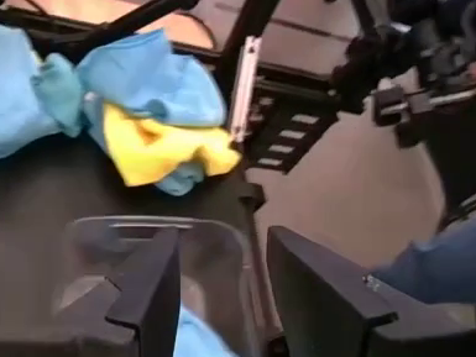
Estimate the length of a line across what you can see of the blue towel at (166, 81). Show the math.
Actual span: about 17.1 cm
Opposite edges: (99, 47), (223, 111)
Span in the image = sqrt((223 - 99)^2 + (111 - 47)^2) = 140 px
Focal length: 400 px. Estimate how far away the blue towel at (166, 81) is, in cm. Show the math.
Distance = focal length * actual span / span in the image = 400 * 17.1 / 140 = 48.9 cm
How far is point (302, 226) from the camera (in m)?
1.64
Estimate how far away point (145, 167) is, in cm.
45.0
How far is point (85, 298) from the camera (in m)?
0.07
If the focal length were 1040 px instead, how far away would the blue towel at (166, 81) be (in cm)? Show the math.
Distance = focal length * actual span / span in the image = 1040 * 17.1 / 140 = 127.0 cm
